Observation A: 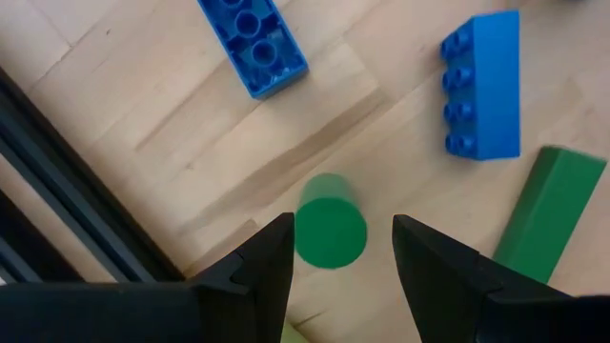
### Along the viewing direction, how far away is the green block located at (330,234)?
5.0 in

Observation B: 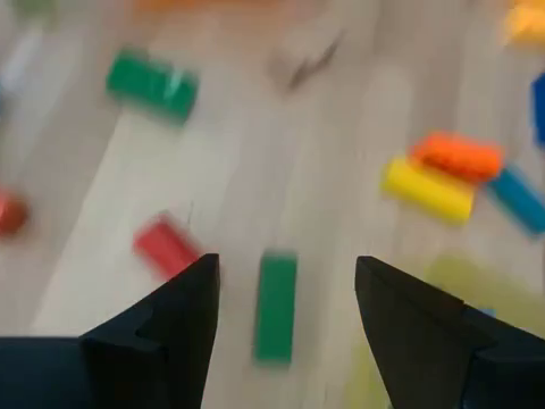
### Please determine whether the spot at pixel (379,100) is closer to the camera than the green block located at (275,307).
no

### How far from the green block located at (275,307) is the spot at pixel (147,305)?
7.5 in

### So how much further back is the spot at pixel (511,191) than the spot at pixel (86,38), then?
1.7 in

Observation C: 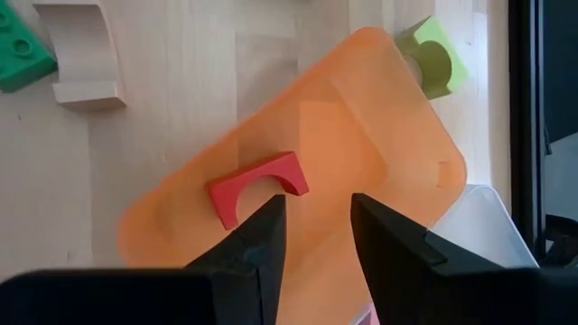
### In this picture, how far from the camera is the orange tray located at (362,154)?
9.8 in

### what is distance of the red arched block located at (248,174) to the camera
7.2 in

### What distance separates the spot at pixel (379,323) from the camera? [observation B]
3.6 in

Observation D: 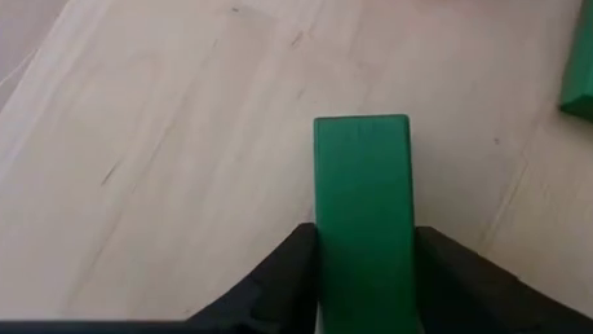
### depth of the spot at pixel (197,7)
4.7 in

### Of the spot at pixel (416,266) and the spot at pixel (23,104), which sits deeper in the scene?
the spot at pixel (23,104)

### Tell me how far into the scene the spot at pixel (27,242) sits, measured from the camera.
4.6 in

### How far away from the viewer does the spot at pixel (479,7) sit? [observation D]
4.5 in

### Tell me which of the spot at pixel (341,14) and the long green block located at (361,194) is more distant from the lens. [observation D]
the spot at pixel (341,14)

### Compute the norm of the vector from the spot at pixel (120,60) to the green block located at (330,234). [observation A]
6.2 in

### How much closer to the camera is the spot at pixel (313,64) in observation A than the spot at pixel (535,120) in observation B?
8.2 in

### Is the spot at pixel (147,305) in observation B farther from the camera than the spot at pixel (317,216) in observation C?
no

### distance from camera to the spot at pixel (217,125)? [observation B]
11.6 in

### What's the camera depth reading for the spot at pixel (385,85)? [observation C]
8.1 in

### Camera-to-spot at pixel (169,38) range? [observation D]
4.7 in

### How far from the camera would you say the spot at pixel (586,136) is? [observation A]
6.6 in

